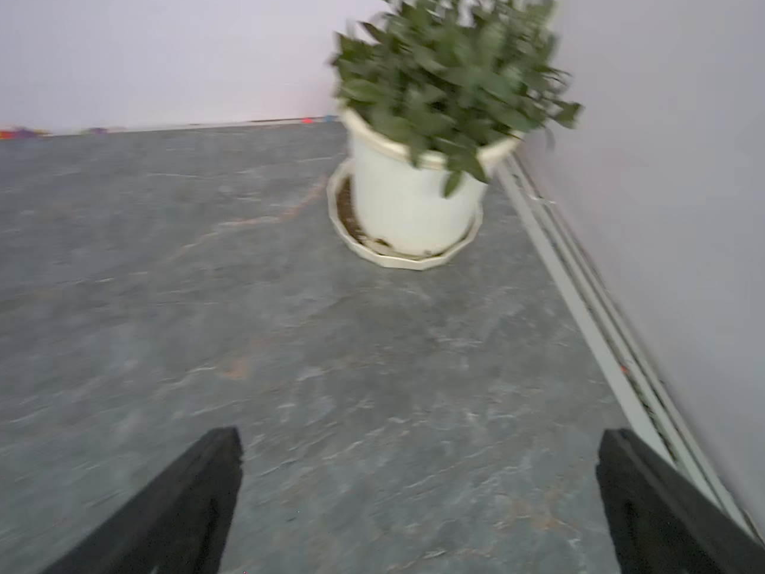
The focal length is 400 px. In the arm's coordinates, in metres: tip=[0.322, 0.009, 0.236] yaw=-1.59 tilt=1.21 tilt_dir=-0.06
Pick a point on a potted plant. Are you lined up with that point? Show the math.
Potted plant: pixel (449, 83)
Where the gripper would land if lowered straight down: (374, 559)
Gap right in the picture ~ 0.025 m
Gap up in the picture ~ 0.225 m
Picture right, in the arm's axes = (cos(yaw), sin(yaw)) = (cos(-1.59), sin(-1.59)) = (-0.019, -1.000)
Picture up, in the arm's axes = (-sin(yaw), cos(yaw)) = (1.000, -0.019)
Move = gap right * picture right + gap up * picture up = 0.025 * (-0.019, -1.000) + 0.225 * (1.000, -0.019) = (0.225, -0.029) m
New position = tip + move = (0.322, 0.009) + (0.225, -0.029) = (0.547, -0.020) m
Length of the move = sqrt(0.225**2 + (-0.029)**2) = 0.227 m
Lined up (within 0.02 m)? 0.227 >= 0.02, so no
